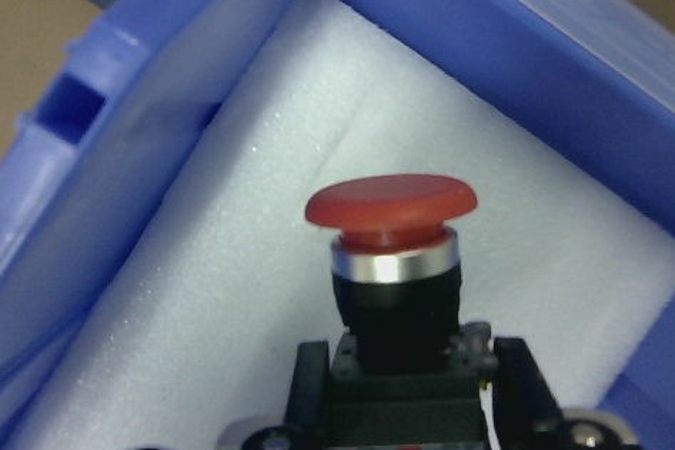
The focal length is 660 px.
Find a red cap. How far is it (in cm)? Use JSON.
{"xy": [397, 212], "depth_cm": 14.4}
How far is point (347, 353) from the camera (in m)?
0.150
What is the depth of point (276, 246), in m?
0.228
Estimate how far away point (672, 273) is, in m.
0.240
